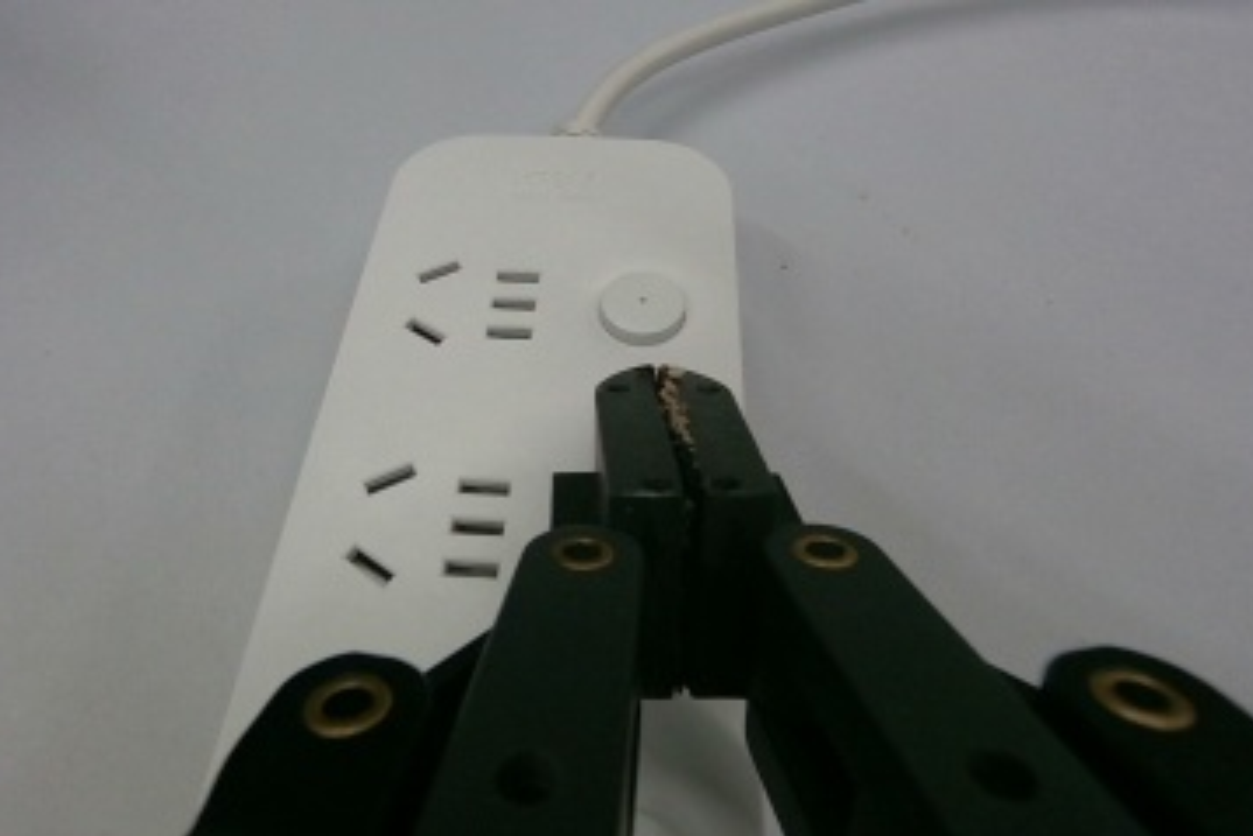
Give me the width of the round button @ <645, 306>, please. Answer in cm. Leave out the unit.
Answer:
1.3
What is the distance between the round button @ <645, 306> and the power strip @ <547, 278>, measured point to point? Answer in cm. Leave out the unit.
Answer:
1.9
